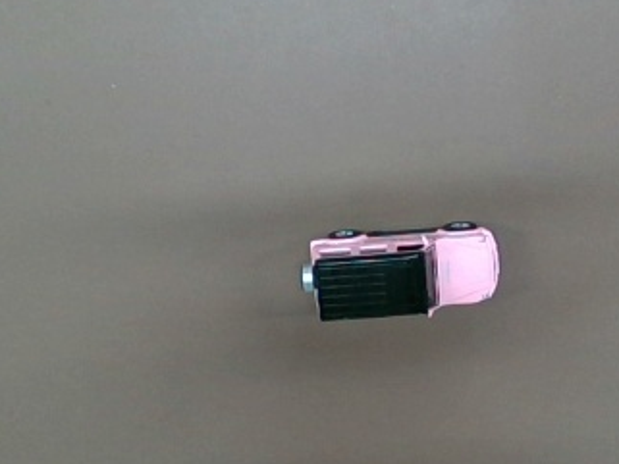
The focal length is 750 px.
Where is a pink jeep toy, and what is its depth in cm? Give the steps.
Pixel: (413, 272)
Edges: (301, 278), (497, 264)
Size in the image = √((497 − 301)² + (278 − 264)²) = 196 px
Physical size ≈ 12.0 cm
Distance from the camera = focal length × physical size ÷ size in the image = 750 × 12.0 ÷ 196 = 45.9 cm
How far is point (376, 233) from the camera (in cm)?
49.8
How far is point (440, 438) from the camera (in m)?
0.550
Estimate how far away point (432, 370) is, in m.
0.538
